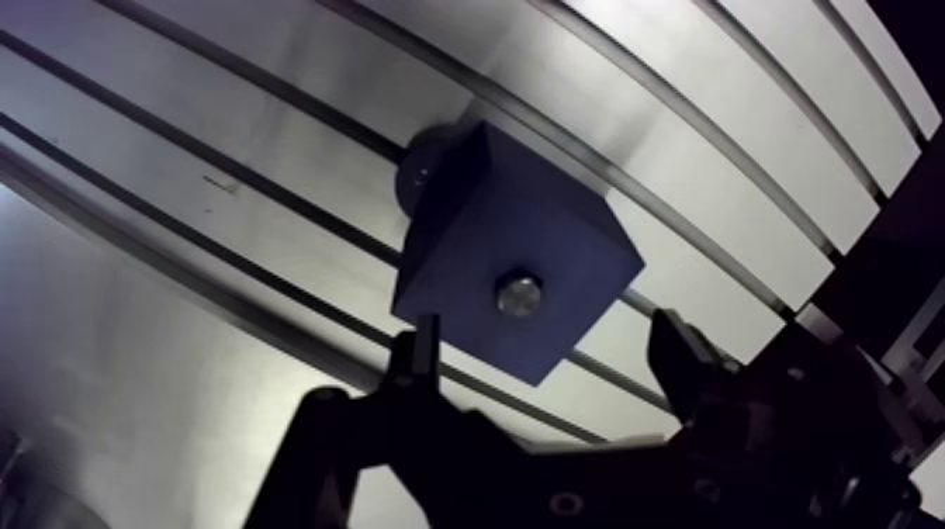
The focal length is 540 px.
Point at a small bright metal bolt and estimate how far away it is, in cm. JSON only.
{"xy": [519, 287], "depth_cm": 20.8}
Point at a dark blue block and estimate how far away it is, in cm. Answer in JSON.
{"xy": [509, 217], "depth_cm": 19.7}
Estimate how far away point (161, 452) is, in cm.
35.2
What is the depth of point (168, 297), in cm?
28.6
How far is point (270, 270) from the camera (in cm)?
28.9
